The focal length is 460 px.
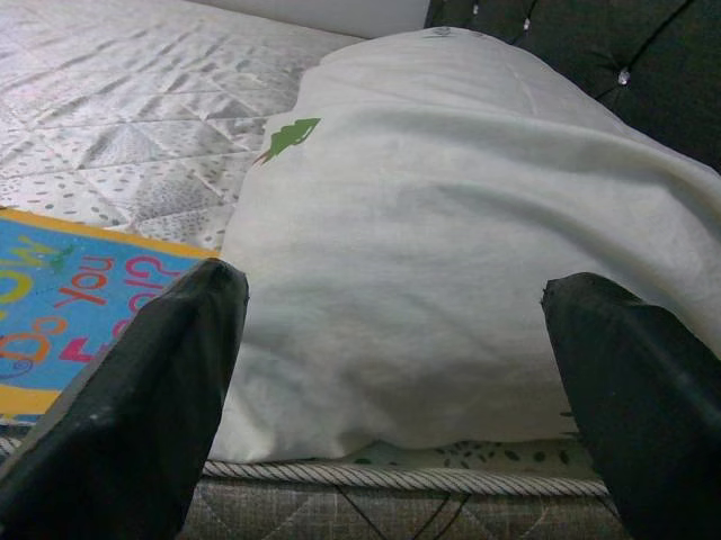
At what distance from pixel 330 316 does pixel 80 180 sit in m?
0.339

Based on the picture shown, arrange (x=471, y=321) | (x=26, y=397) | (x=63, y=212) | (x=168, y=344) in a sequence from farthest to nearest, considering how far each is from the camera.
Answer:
(x=63, y=212), (x=26, y=397), (x=471, y=321), (x=168, y=344)

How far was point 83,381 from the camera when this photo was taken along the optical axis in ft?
0.195

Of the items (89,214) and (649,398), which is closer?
(649,398)

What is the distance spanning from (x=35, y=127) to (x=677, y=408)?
60.3cm

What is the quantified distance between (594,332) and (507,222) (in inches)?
5.56

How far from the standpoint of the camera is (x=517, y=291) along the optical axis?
20.7 cm

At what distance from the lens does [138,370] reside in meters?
0.060

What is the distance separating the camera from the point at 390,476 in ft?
0.783

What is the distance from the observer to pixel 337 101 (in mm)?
313

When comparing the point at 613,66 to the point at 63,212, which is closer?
the point at 63,212

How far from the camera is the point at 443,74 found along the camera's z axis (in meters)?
0.328

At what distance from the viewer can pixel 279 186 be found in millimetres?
260

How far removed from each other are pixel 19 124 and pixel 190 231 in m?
0.259

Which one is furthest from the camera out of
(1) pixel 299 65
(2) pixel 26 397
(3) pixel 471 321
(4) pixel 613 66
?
(1) pixel 299 65

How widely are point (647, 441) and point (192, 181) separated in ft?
1.543

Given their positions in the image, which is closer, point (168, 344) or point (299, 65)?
point (168, 344)

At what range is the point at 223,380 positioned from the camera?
8.7 cm

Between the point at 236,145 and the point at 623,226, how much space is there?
1.546 ft

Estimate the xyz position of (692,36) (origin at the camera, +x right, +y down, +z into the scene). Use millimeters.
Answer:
(291, -200, 405)

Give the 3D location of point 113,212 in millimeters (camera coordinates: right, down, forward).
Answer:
(-215, -45, 398)

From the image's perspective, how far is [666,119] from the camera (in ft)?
1.372

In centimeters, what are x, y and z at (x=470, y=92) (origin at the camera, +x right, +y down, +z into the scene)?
(7.0, -11.0, 29.4)
